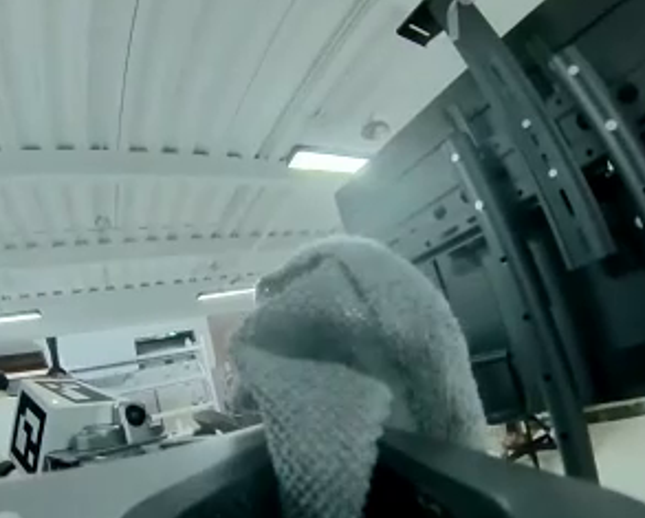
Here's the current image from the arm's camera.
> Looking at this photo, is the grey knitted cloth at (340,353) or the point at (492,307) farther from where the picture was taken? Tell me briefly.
The point at (492,307), I'd say.
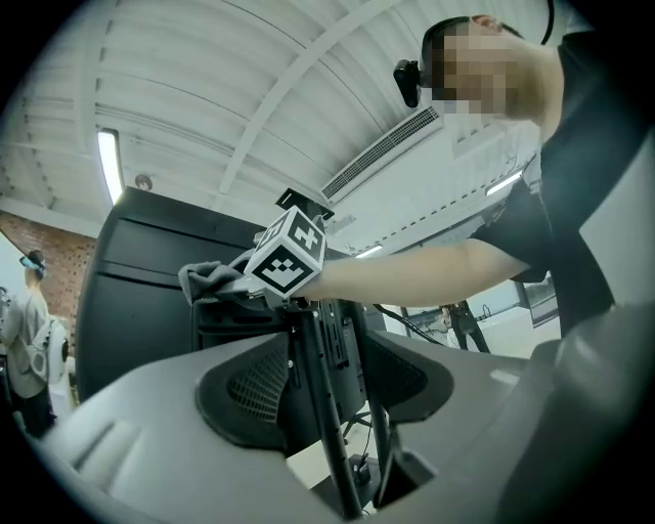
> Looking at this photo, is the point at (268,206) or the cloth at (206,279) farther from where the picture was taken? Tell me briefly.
The point at (268,206), I'd say.
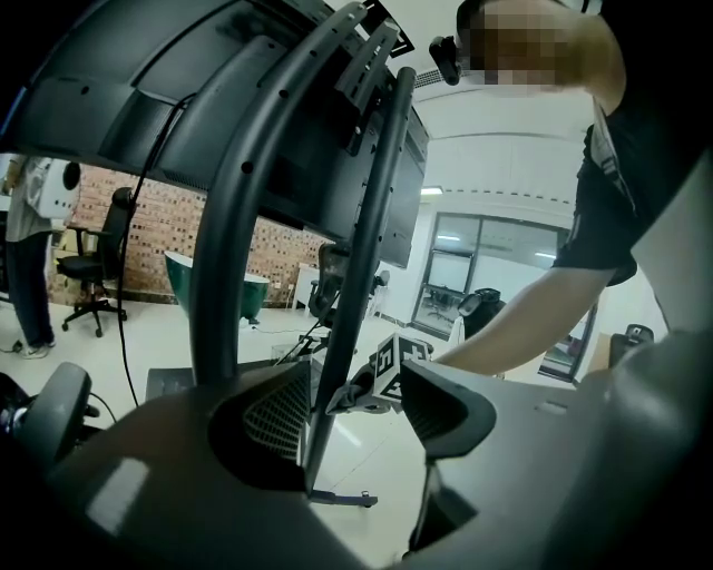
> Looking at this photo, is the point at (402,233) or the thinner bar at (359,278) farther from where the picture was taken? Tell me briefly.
The point at (402,233), I'd say.
